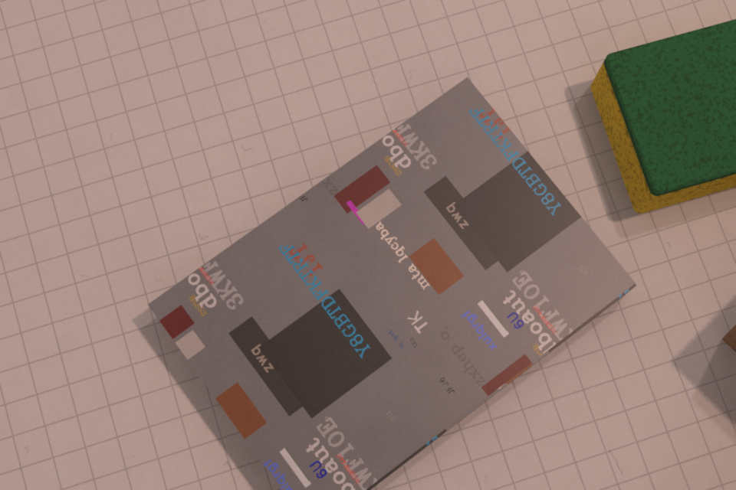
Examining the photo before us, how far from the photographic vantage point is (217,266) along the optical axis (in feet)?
1.701

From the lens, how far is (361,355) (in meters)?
0.510

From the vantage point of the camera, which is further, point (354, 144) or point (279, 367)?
point (354, 144)

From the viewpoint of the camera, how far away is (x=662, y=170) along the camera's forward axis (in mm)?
517

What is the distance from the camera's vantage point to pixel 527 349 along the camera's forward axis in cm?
51.2

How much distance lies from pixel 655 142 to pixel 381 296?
0.140 metres

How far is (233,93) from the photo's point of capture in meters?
0.562

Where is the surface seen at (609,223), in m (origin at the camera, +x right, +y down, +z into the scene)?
(0.114, -0.010, 0.550)

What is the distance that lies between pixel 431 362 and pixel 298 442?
6.7 centimetres

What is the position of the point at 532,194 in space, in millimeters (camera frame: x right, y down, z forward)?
(74, -23, 528)

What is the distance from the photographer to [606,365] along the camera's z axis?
53.4 cm

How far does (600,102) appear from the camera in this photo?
55.3 cm

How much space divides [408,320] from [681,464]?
14.0cm

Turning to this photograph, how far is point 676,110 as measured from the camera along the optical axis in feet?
1.717

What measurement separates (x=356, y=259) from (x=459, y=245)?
4.6 centimetres

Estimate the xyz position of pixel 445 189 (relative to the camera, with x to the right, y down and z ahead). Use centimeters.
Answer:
(3.5, -2.5, 52.8)

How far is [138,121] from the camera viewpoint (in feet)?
1.832

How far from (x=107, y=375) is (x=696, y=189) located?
281 millimetres

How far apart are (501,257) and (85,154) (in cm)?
20.3

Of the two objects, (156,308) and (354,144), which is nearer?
(156,308)
